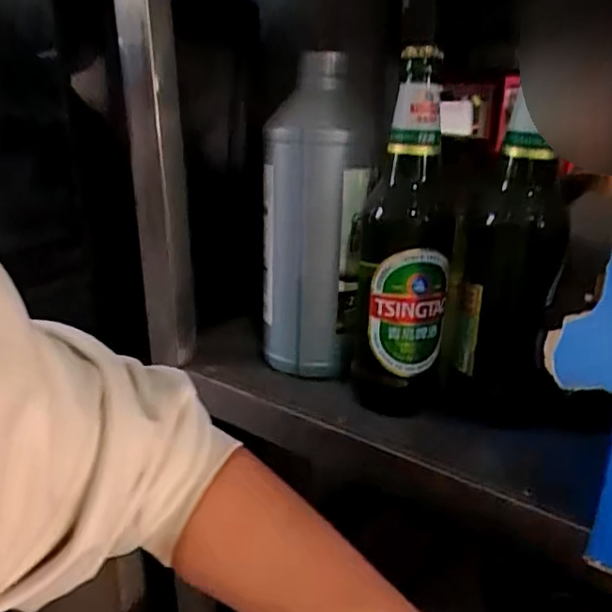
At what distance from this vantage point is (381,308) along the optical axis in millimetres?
438

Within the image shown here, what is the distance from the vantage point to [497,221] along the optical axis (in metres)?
0.416

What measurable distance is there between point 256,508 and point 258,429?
0.155 meters

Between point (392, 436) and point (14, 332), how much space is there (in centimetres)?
27.7

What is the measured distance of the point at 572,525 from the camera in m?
0.358

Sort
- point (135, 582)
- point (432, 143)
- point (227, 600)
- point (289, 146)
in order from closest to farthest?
point (227, 600) < point (432, 143) < point (289, 146) < point (135, 582)

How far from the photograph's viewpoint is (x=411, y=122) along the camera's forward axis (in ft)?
1.347

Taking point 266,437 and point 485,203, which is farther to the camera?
point 266,437

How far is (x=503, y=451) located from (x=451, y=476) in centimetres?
4.7

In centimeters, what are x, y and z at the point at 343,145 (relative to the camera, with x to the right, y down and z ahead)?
(2.8, -12.1, 45.0)

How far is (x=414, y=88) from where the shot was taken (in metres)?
0.415

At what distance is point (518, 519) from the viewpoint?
374 millimetres

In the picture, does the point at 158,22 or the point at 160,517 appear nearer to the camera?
the point at 160,517

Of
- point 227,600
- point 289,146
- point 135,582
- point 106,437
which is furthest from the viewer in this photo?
point 135,582

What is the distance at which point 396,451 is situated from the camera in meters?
0.419

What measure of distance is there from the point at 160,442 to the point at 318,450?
16.5cm

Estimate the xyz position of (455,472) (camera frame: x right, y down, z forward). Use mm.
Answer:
(99, 110, 397)

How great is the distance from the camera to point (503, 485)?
38.3 centimetres

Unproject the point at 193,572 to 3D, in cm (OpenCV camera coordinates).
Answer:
(-6.4, 15.2, 34.2)

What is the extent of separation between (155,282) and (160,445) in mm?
243

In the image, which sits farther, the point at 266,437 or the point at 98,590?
the point at 98,590

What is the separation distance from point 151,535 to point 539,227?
32.0 cm

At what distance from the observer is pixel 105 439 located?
306 mm
